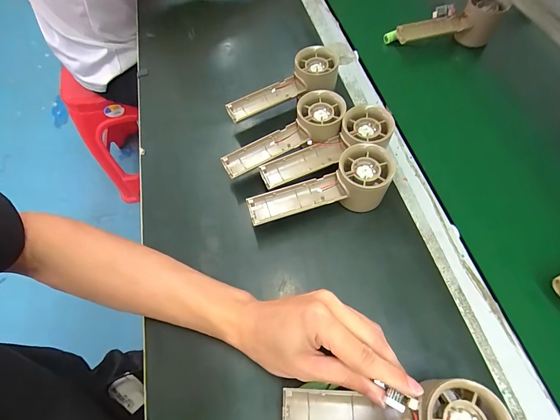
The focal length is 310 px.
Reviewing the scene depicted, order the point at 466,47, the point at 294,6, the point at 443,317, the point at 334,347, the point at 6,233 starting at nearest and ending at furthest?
the point at 334,347 → the point at 6,233 → the point at 443,317 → the point at 466,47 → the point at 294,6

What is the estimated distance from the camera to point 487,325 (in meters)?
0.29

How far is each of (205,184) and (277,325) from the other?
0.656ft

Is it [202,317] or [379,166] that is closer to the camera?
[202,317]

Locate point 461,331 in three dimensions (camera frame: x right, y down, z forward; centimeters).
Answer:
(17.0, 11.3, 28.7)

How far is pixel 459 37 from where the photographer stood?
0.48m

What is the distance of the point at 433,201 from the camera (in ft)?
1.17

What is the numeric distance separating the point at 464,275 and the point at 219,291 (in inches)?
9.71

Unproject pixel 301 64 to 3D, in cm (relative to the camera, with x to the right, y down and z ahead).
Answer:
(3.0, -19.6, 41.3)

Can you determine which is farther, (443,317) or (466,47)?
(466,47)

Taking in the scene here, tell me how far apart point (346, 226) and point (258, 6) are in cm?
58.5

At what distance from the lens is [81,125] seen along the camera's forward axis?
3.313ft

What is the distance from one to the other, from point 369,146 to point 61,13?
759mm

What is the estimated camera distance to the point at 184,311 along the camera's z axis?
0.27 metres

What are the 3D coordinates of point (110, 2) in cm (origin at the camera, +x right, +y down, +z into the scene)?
(-34.9, -42.6, 63.0)

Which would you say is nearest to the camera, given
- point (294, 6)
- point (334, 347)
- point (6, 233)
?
point (334, 347)

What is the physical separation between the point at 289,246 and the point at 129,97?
2.356 ft

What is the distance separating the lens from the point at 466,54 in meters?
0.50

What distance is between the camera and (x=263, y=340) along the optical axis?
0.778ft

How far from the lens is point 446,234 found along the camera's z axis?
1.086 feet

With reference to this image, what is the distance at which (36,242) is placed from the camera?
278 mm

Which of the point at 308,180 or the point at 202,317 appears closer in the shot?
the point at 202,317

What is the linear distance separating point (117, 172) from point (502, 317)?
1.22 m
